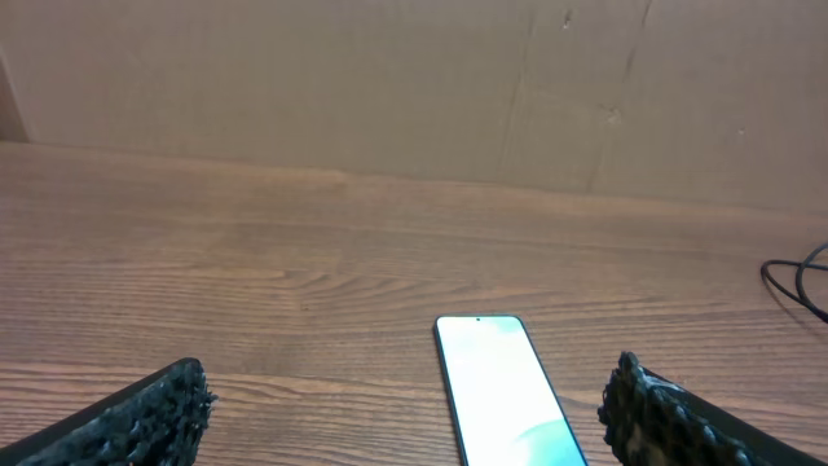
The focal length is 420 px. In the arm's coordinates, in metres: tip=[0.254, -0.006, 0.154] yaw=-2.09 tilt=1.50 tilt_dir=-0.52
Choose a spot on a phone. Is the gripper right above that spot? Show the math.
Phone: pixel (512, 429)
Going straight down, the gripper lands: below the picture
Gap right in the picture: about 0.084 m
Gap up in the picture: about 0.105 m
Picture right, in the arm's axes = (cos(yaw), sin(yaw)) = (cos(-2.09), sin(-2.09)) = (-0.496, -0.868)
Picture up, in the arm's axes = (-sin(yaw), cos(yaw)) = (0.868, -0.496)
Move = gap right * picture right + gap up * picture up = 0.084 * (-0.496, -0.868) + 0.105 * (0.868, -0.496) = (0.049, -0.125) m
New position = tip + move = (0.254, -0.006) + (0.049, -0.125) = (0.303, -0.131) m
Length of the move = sqrt(0.049^2 + (-0.125)^2) = 0.134 m
Lined up (within 0.02 m)? 0.134 >= 0.02, so no
